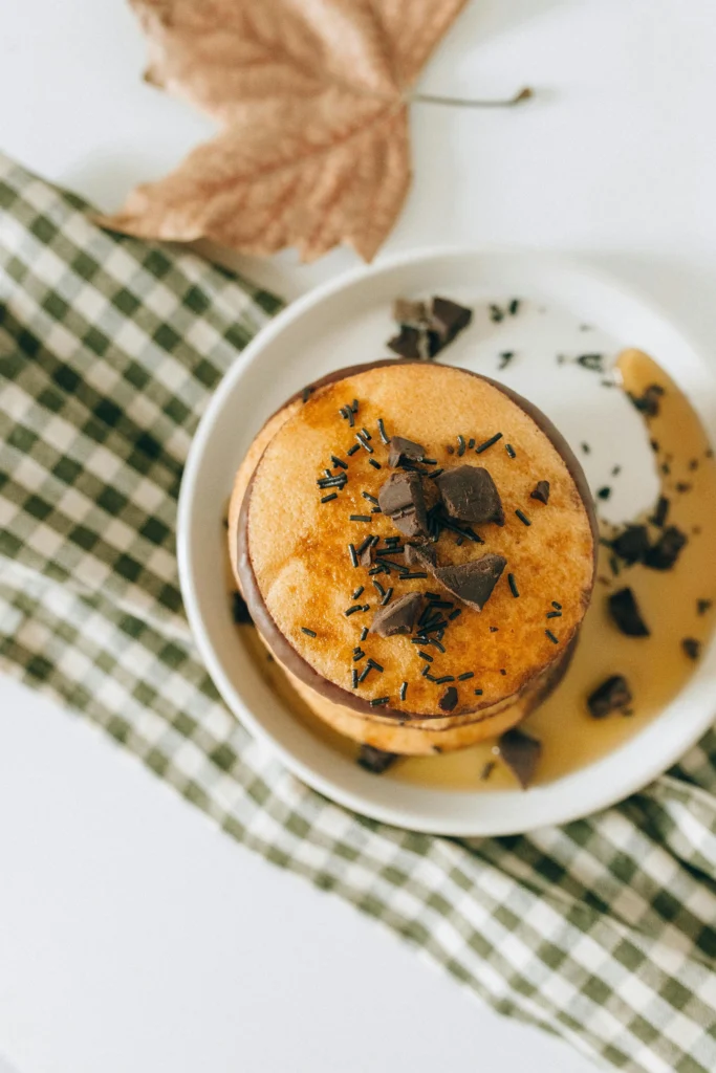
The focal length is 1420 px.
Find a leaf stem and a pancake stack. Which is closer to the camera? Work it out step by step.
Leaf stem: pixel (474, 103), depth ≈ 48.7 cm
Pancake stack: pixel (415, 553), depth ≈ 39.2 cm
Depths: 39.2 < 48.7
Answer: pancake stack
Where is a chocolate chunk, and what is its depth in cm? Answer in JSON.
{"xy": [471, 495], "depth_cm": 39.0}
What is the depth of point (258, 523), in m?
0.416
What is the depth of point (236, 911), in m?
0.483
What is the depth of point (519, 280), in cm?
46.9
